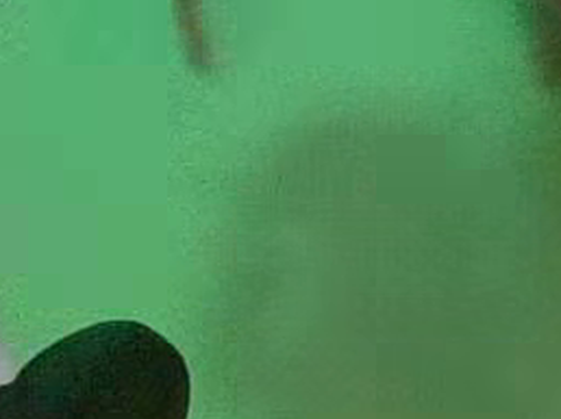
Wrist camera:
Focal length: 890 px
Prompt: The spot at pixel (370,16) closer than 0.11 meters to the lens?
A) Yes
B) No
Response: B)

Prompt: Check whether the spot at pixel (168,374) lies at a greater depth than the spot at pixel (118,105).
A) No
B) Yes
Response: A)

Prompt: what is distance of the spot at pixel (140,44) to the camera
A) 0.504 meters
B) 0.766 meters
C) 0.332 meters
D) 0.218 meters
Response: D)

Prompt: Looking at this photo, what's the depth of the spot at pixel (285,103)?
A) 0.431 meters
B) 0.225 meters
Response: B)

